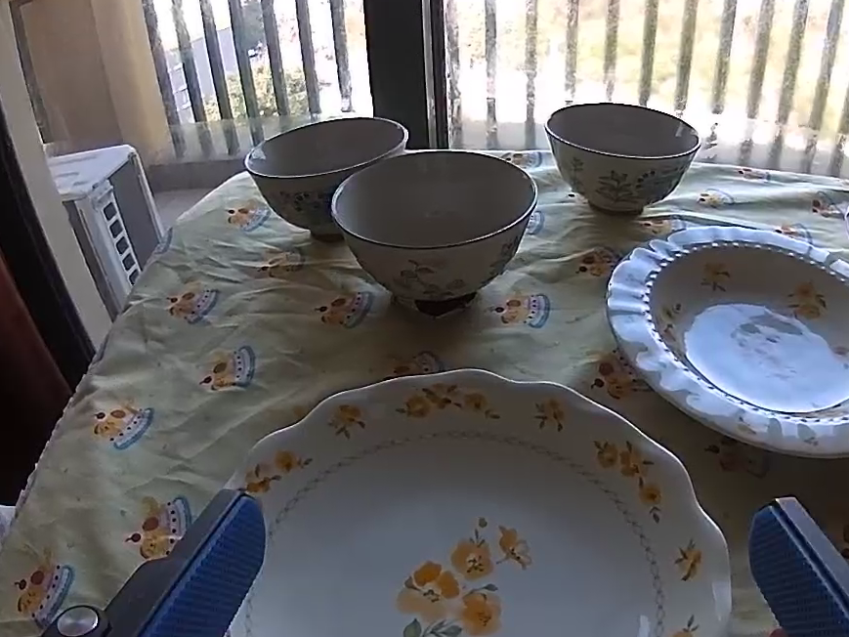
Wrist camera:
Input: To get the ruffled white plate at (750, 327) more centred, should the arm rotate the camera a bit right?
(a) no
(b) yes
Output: (b) yes
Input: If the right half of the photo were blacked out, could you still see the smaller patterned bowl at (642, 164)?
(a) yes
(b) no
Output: (b) no
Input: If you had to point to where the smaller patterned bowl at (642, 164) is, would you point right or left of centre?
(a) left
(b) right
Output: (b) right
